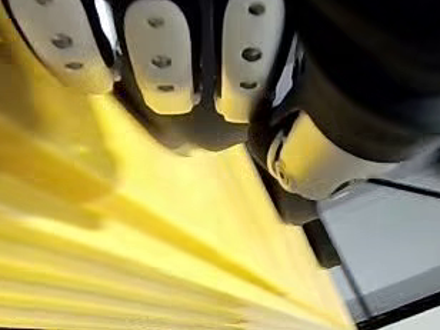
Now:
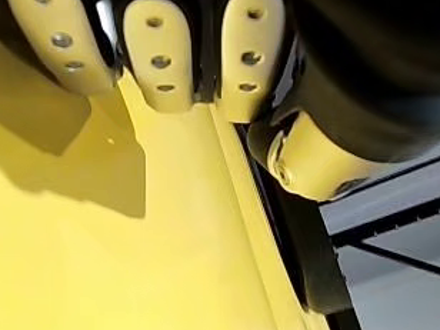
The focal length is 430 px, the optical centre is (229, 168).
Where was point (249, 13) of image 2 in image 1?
moved
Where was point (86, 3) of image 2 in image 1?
on the gripper
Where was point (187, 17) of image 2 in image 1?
on the gripper
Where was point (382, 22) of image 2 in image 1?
on the gripper
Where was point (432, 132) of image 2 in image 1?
on the gripper
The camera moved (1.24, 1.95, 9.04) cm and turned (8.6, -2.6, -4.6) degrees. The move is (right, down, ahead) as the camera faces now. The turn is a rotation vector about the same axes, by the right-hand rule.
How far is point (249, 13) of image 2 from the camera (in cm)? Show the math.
Same point in image 1: it moved, so can't triangulate
Depth by eye ≈ 8.6 cm
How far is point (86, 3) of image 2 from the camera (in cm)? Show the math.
Same point in image 1: it moves with the camera, so can't triangulate
Depth by eye ≈ 8.5 cm
